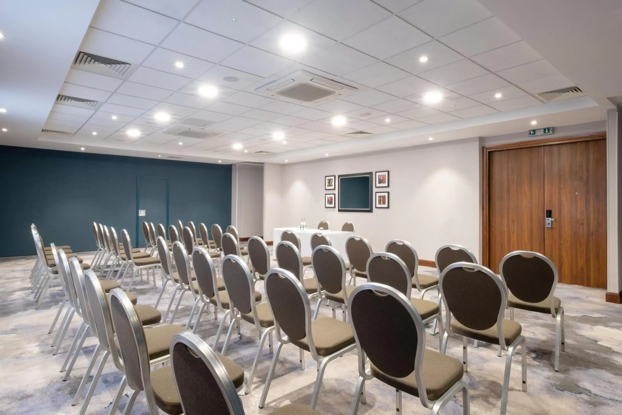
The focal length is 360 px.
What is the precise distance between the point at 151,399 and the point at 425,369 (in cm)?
131

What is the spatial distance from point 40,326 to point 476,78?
18.6ft

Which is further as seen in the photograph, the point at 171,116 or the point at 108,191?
the point at 108,191

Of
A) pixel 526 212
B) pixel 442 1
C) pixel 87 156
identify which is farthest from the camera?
pixel 87 156

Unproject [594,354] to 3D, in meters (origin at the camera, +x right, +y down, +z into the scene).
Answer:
(2.52, 1.30, 3.15)

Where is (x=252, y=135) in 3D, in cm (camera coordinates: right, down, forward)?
(-126, -156, 767)

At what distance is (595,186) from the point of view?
5.87m

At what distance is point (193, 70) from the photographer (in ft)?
13.0

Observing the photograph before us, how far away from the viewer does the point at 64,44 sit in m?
3.08

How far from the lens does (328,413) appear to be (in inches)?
88.1

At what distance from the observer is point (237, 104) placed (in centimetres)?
525

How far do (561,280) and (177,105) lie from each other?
23.4 ft

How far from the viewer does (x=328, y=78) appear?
421 cm

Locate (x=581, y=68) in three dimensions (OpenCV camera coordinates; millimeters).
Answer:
(2651, -1361, 3475)

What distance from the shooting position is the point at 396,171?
858 centimetres

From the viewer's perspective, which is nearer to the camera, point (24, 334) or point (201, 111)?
point (24, 334)

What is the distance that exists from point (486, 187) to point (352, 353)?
541cm

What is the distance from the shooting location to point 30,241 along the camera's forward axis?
923cm

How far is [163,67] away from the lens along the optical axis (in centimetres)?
386

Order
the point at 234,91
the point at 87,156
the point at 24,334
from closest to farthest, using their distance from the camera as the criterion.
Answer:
the point at 24,334, the point at 234,91, the point at 87,156

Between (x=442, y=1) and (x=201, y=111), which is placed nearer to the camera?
(x=442, y=1)

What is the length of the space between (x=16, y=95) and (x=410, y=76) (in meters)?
4.87

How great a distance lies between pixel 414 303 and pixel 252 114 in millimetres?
4110
